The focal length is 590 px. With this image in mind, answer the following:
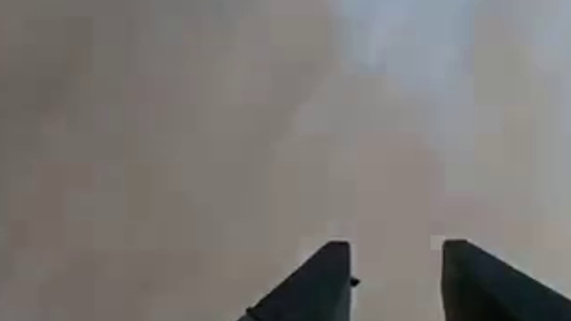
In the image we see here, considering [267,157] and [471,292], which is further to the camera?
[267,157]

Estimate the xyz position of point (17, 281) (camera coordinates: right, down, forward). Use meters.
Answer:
(-0.055, 0.025, 0.125)

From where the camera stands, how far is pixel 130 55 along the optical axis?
5.92 inches

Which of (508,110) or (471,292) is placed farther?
(508,110)

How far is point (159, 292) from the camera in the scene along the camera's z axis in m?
0.129

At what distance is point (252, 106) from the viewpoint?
0.494ft

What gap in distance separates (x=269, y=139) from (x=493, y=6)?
85 mm

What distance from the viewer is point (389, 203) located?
14.7 cm

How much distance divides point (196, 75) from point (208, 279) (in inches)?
2.04

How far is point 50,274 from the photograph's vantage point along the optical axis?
0.417 ft

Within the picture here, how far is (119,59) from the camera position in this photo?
5.88 inches

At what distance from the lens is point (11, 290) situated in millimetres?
125

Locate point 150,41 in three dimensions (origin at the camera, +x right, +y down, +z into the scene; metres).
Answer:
(-0.034, -0.030, 0.153)

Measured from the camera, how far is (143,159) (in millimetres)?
140

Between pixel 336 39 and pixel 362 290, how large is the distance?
69mm

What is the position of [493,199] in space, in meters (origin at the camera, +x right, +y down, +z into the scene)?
(0.056, 0.010, 0.154)

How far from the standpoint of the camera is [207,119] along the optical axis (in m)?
0.147

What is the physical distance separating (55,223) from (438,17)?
0.385ft

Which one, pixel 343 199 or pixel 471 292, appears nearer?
pixel 471 292
